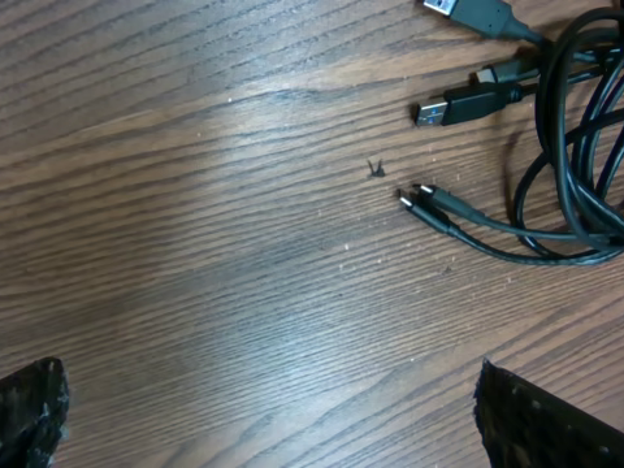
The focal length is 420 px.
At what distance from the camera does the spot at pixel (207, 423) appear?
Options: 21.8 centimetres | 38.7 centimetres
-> 21.8 centimetres
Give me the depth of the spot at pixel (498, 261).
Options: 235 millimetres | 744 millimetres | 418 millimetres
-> 235 millimetres
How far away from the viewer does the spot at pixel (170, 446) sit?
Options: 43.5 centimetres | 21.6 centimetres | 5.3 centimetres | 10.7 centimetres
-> 21.6 centimetres
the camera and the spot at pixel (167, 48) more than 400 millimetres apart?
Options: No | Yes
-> No
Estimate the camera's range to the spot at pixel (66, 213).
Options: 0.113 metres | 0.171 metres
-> 0.171 metres
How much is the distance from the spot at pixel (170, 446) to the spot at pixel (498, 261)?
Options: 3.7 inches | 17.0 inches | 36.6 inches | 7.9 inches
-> 7.9 inches
